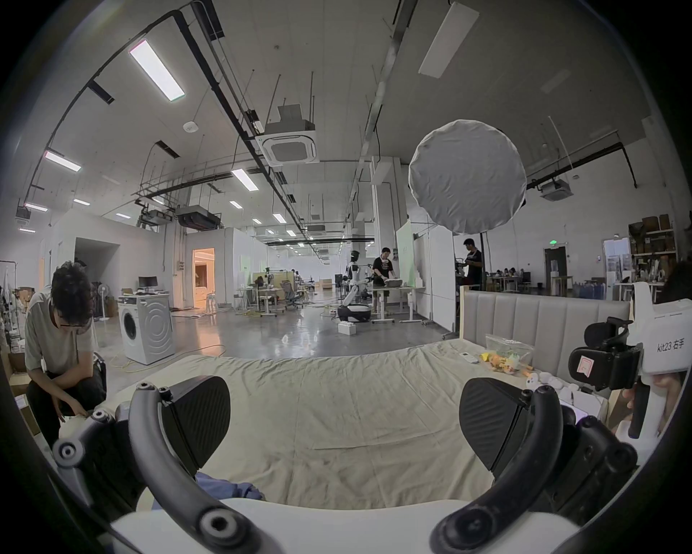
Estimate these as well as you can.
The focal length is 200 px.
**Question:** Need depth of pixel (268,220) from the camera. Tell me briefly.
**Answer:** From where the picture was taken, pixel (268,220) is about 7.68 m away.

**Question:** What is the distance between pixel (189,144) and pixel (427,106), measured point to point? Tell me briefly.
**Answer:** A straight line from pixel (189,144) to pixel (427,106) would be 6.71 m long.

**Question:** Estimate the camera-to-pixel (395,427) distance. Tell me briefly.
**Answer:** The range from the camera to pixel (395,427) is 0.53 m.

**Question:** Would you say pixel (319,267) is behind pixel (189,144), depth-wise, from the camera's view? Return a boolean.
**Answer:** True

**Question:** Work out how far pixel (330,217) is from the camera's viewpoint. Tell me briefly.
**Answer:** The depth of pixel (330,217) is 8.01 m.

